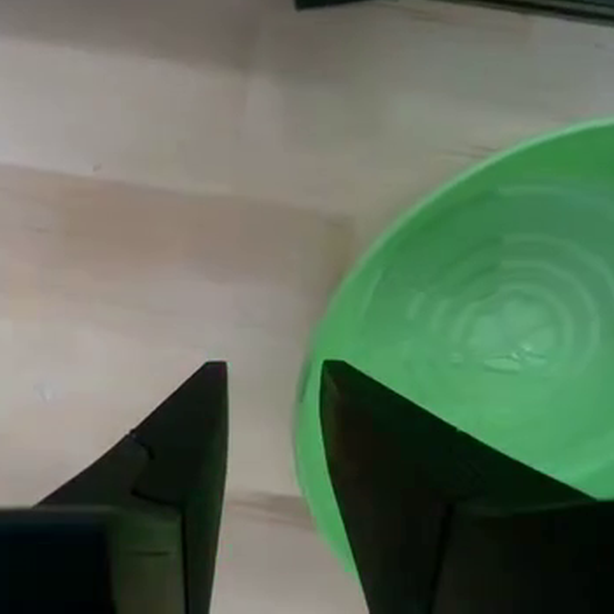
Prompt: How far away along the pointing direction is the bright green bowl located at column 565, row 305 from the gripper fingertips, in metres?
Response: 0.032 metres

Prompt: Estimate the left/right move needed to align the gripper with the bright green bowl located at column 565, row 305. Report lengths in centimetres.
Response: 7.0 centimetres to the right

